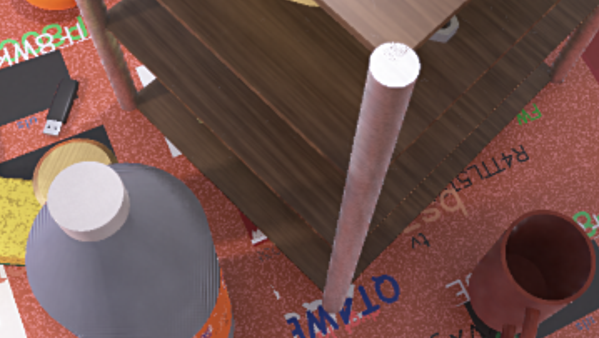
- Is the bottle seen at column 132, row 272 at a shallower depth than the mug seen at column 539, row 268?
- Yes
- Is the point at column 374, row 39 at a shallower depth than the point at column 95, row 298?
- Yes
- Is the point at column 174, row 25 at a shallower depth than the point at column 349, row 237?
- No
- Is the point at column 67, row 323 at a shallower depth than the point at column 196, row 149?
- Yes
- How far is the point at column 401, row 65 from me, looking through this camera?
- 28.4 centimetres
